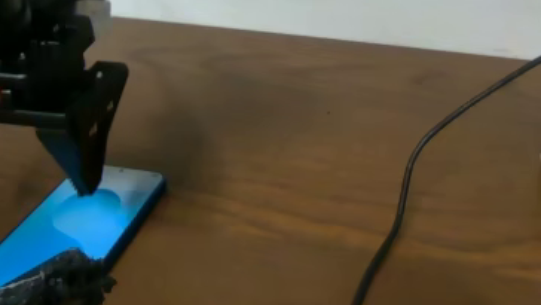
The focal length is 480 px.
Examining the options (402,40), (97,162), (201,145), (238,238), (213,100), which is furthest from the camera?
(402,40)

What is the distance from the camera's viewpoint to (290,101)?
1.582 feet

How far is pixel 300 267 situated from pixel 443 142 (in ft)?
0.627

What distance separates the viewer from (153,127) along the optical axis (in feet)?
1.476

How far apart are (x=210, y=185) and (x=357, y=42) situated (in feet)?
1.018

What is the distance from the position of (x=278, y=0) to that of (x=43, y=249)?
39.7cm

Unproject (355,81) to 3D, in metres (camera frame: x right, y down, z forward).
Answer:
(0.094, -0.078, 0.515)

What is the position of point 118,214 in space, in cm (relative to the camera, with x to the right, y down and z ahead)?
(-10.1, 4.1, 34.3)

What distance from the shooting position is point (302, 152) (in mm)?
414

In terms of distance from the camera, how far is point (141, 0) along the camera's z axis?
2.138ft

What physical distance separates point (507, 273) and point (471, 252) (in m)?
0.025

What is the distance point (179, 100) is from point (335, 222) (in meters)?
0.223

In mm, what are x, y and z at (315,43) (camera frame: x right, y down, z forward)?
(57, -136, 593)

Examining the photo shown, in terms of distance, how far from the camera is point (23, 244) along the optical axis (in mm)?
325

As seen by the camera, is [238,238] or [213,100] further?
[213,100]

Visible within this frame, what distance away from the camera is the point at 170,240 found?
13.30 inches

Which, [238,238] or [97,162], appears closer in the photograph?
[97,162]

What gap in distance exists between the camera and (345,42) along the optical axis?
0.597 metres

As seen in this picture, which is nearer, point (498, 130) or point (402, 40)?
point (498, 130)

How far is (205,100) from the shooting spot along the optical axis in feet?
1.602

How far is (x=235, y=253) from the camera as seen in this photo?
0.325m

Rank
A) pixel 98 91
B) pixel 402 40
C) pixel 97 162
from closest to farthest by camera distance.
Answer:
pixel 98 91 < pixel 97 162 < pixel 402 40

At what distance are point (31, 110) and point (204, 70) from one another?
1.055ft
